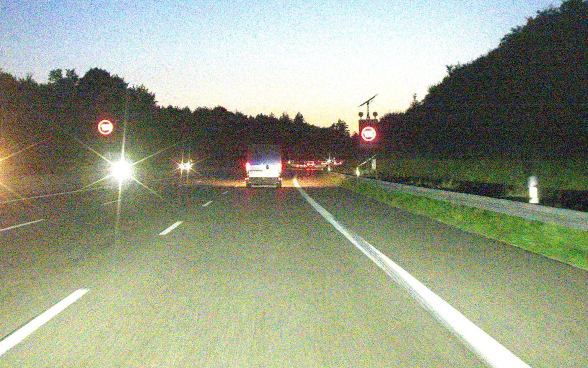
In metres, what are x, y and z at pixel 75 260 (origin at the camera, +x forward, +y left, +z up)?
(19.31, 3.23, -1.13)

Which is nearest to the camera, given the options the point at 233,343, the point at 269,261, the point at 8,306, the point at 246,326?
the point at 233,343

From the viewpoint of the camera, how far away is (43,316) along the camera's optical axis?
12575 mm

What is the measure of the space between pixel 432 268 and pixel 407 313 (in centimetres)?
567

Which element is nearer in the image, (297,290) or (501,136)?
(297,290)

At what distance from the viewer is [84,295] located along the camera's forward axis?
14.5m

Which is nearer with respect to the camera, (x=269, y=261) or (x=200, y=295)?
(x=200, y=295)

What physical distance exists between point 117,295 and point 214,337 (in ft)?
11.7

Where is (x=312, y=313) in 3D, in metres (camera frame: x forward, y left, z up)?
(13.04, -0.19, -1.28)

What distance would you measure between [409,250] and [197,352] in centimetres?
1243

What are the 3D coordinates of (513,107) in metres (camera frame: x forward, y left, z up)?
(79.94, -13.37, 4.63)

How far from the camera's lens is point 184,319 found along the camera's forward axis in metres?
12.5

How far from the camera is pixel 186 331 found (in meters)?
11.7

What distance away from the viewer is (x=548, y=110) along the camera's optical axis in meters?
63.1

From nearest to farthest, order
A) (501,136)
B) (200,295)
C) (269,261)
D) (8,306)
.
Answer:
(8,306) < (200,295) < (269,261) < (501,136)

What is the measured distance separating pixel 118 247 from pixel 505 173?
31.1 metres

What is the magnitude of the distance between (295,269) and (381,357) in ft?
26.8

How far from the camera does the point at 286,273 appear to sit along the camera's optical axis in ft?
57.6

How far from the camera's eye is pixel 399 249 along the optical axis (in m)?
22.8

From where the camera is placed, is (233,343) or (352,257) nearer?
(233,343)

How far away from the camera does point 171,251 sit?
845 inches

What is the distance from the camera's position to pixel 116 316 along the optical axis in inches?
498

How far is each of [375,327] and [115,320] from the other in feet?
7.99
